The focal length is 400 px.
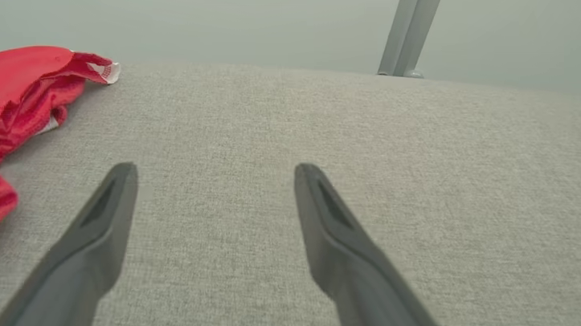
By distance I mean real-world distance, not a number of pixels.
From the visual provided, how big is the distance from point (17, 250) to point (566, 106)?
497 mm

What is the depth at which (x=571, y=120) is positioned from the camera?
1.330 ft

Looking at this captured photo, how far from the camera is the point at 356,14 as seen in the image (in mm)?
714

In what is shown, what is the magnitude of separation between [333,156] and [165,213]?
5.04 inches

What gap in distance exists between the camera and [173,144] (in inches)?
10.58

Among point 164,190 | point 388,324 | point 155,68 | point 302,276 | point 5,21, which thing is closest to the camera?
point 388,324

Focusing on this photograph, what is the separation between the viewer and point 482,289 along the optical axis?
21.9 centimetres

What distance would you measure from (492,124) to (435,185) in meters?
0.12

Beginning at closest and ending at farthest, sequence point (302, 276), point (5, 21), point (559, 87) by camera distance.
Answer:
point (302, 276), point (5, 21), point (559, 87)

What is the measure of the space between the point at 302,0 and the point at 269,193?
0.53 meters

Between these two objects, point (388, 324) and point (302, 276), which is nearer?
point (388, 324)

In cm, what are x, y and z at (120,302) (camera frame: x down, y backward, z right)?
(6.6, -17.2, -7.9)

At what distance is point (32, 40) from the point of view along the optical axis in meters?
0.65

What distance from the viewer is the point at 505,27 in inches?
30.26

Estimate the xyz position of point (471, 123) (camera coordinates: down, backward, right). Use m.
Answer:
(-0.034, -0.363, 0.148)

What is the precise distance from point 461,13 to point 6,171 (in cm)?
75.7

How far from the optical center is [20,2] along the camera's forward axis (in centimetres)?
61.0

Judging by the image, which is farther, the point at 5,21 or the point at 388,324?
the point at 5,21

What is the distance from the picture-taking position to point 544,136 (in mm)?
361

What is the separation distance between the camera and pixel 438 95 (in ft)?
1.36

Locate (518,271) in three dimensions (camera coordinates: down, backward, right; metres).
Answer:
(0.057, -0.233, 0.118)

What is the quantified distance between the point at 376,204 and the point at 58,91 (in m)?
0.23

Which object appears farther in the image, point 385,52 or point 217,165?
point 385,52
